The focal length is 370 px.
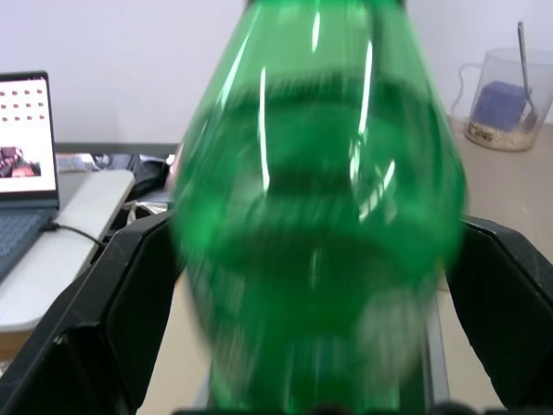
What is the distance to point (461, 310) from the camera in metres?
0.086

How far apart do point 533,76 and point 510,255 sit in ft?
1.509

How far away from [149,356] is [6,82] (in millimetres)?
583

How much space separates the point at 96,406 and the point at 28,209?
1.949ft

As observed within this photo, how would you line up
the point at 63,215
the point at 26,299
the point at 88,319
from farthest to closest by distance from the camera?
1. the point at 63,215
2. the point at 26,299
3. the point at 88,319

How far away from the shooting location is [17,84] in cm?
50.1

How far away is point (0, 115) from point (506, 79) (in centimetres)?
66.9

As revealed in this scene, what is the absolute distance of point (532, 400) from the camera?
6.4 cm

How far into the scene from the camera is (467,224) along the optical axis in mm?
82

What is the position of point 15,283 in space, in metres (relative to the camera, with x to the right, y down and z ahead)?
(-0.305, 0.089, 0.425)

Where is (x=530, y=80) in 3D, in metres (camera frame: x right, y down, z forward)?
(0.297, -0.149, 0.419)

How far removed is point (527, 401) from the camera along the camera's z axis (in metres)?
0.065

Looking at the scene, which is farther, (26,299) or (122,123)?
(122,123)

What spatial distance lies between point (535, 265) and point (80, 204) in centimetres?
62.6

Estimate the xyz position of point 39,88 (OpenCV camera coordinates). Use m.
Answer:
(-0.331, -0.166, 0.506)

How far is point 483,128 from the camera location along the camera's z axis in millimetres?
454

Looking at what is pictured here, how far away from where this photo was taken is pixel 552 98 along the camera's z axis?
0.431m

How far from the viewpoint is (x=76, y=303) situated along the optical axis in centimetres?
6.2

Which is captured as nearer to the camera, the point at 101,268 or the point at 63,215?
the point at 101,268

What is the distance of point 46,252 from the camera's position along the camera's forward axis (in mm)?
477

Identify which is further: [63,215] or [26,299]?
[63,215]

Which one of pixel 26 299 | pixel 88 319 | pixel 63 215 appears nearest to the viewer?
pixel 88 319

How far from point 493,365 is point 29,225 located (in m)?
0.584
